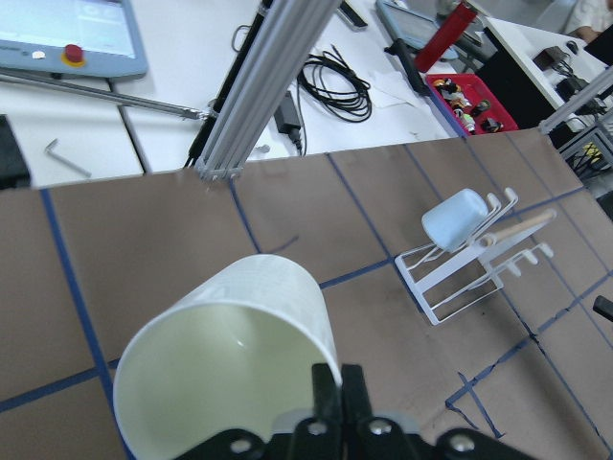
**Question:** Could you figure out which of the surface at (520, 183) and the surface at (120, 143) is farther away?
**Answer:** The surface at (520, 183).

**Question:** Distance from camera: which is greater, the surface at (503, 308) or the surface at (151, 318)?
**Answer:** The surface at (503, 308).

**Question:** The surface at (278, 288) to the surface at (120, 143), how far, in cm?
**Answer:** Around 65.4 centimeters.

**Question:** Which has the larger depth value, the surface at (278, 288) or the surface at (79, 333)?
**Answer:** The surface at (79, 333).

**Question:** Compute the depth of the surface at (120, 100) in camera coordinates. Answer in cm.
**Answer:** Around 75.2 centimeters.

